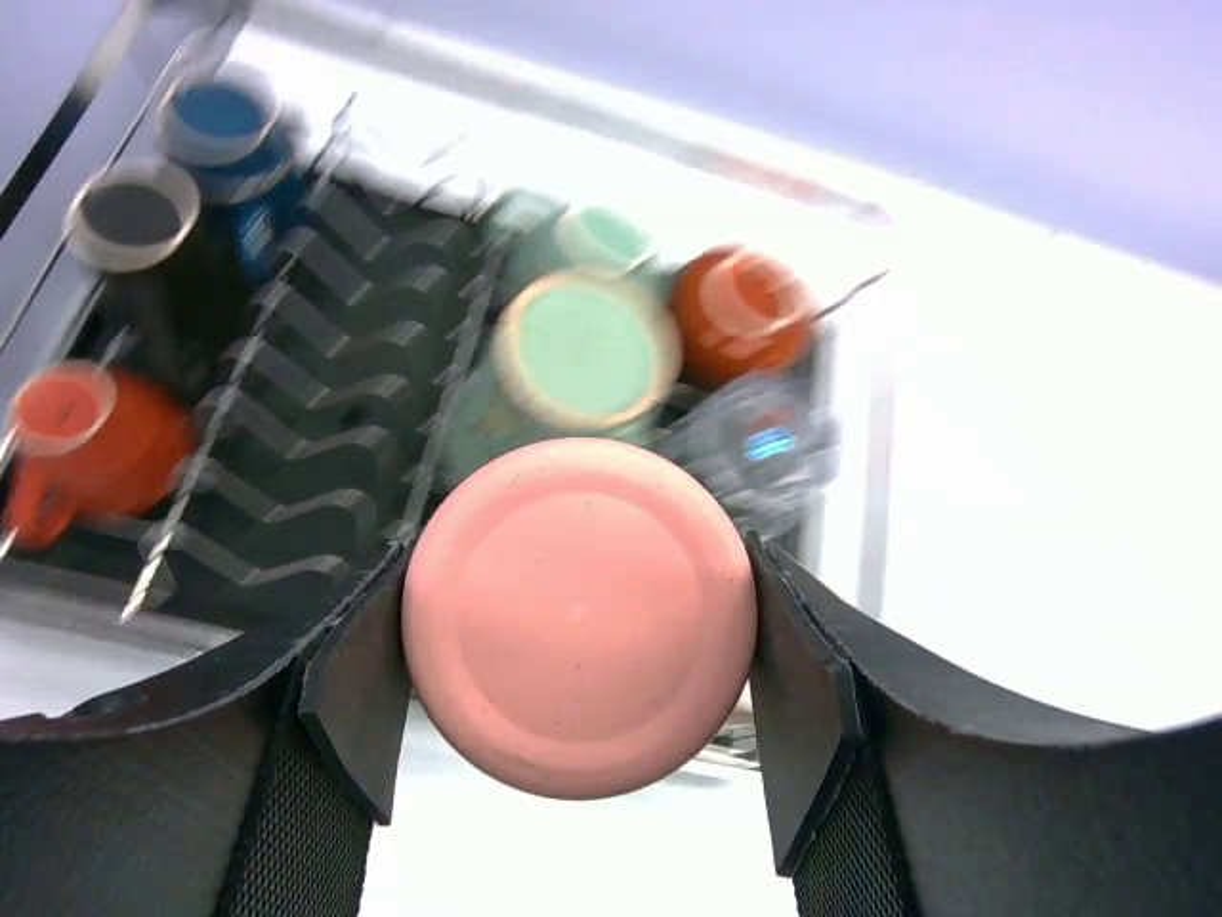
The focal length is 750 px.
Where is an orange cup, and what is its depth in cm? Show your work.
Location: (739, 316)
Edge pixels: (678, 328), (807, 292)
Apparent size = sqrt((807 - 678)^2 + (328 - 292)^2) = 134 px
Real size ≈ 7.4 cm
Distance from the camera = focal length * real size / apparent size = 750 * 7.4 / 134 = 41.4 cm
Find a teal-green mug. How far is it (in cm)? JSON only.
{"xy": [583, 354], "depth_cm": 31.1}
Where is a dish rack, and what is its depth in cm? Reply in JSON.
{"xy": [306, 490], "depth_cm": 37.4}
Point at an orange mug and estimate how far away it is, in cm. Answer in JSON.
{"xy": [92, 430], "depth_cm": 30.7}
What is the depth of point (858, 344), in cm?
55.7
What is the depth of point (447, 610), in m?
0.102
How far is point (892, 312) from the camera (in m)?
0.574
